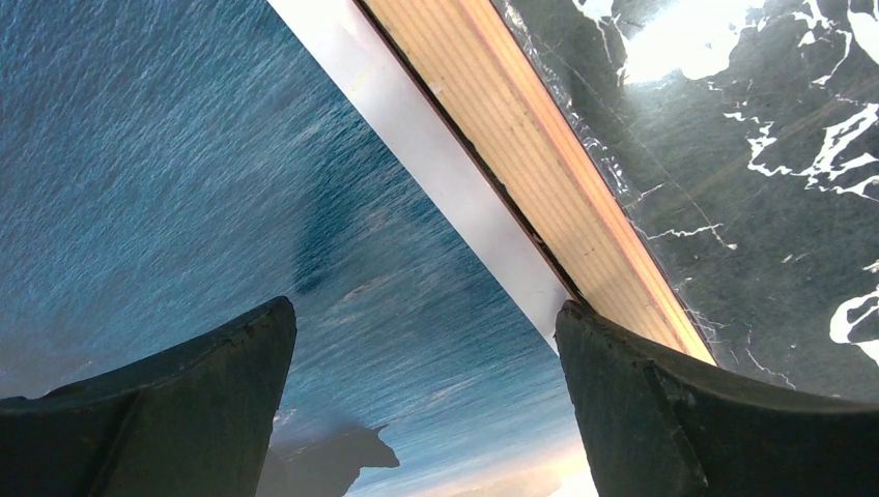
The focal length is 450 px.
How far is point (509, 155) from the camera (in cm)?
11.9
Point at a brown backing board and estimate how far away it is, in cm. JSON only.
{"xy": [450, 38], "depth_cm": 10.6}
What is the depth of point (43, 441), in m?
0.053
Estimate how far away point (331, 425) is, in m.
0.194
